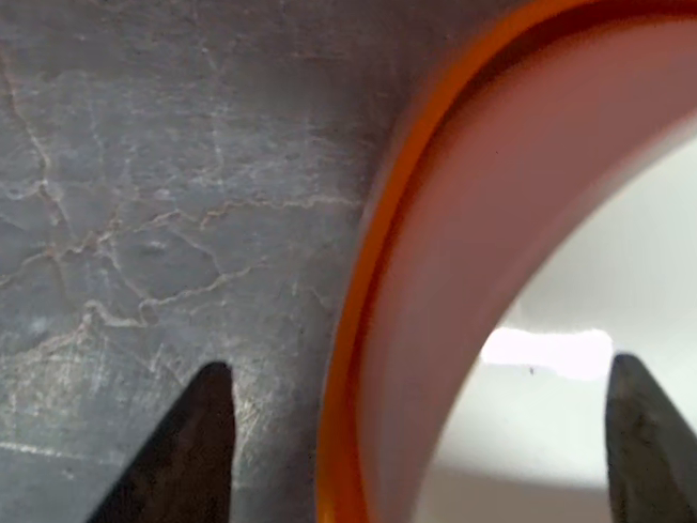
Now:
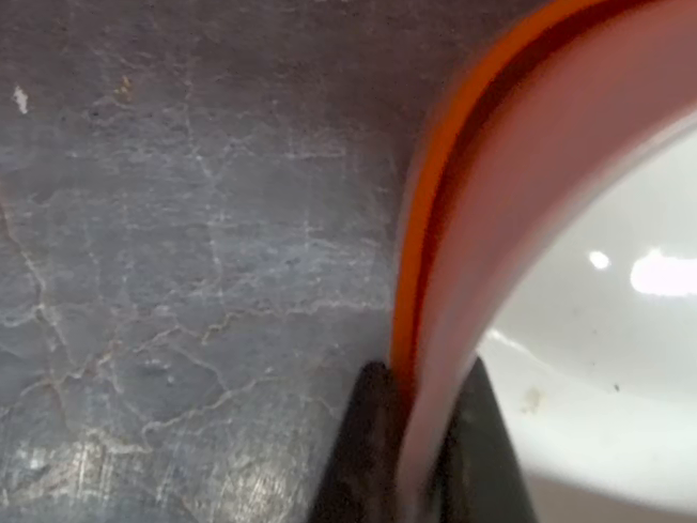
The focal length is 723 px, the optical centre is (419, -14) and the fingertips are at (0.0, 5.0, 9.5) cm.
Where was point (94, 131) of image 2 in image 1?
[103, 16]
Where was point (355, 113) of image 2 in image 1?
[360, 18]
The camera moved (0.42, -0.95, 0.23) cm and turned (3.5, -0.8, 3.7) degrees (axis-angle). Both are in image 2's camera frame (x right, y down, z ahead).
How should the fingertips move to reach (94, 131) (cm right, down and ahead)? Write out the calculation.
Same point in image 1: (103, 16)
Lens distortion: small, but non-square pixels can throw off triangulation
Estimated depth ≈ 16.1 cm
Right of the camera ≈ -7.3 cm
Down from the camera ≈ 3.0 cm
Offset = (right, down, depth) - fingertips = (-7.3, 3.0, 16.1) - (0.0, 5.0, 9.5) = (-7.3, -2.0, 6.6) cm
Would the fingertips close on that exact spot? no
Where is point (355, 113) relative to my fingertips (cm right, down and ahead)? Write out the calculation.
Same point in image 1: (360, 18)
Lens distortion: small, but non-square pixels can throw off triangulation
Estimated depth ≈ 16.9 cm
Right of the camera ≈ -1.5 cm
Down from the camera ≈ 2.8 cm
Offset = (right, down, depth) - fingertips = (-1.5, 2.8, 16.9) - (0.0, 5.0, 9.5) = (-1.5, -2.2, 7.4) cm
Would the fingertips close on that exact spot? no
